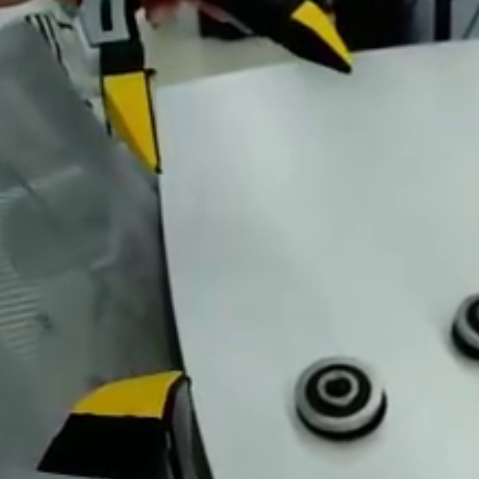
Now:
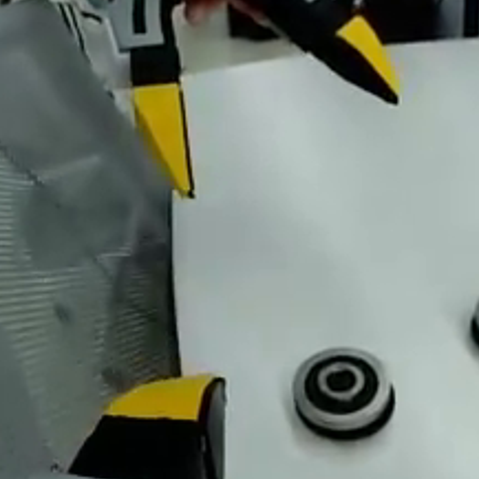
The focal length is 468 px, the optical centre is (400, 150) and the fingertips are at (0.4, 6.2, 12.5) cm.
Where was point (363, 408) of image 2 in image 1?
[358, 412]
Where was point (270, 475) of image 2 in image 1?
[275, 476]
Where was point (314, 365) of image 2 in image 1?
[313, 373]
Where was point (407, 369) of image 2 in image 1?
[394, 374]
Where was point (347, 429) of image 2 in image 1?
[344, 430]
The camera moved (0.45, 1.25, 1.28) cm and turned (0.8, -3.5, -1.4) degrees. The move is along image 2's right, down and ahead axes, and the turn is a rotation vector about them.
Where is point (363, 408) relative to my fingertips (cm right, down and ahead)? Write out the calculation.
Match in image 1: (358, 412)
Lens distortion: too large to triangulate
Estimated depth ~ 16.8 cm
Right of the camera ~ -1.5 cm
Down from the camera ~ 10.4 cm
Offset = (right, down, depth) - fingertips = (-1.5, 10.4, 16.8) - (0.4, 6.2, 12.5) = (-1.9, 4.2, 4.3) cm
Would the fingertips close on that exact spot? no
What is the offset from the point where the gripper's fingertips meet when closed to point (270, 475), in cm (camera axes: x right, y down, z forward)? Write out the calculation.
Match in image 1: (275, 476)
Lens distortion: too large to triangulate
Estimated depth ~ 15.2 cm
Right of the camera ~ -5.3 cm
Down from the camera ~ 13.3 cm
Offset = (right, down, depth) - fingertips = (-5.3, 13.3, 15.2) - (0.4, 6.2, 12.5) = (-5.7, 7.1, 2.7) cm
Would the fingertips close on that exact spot? no
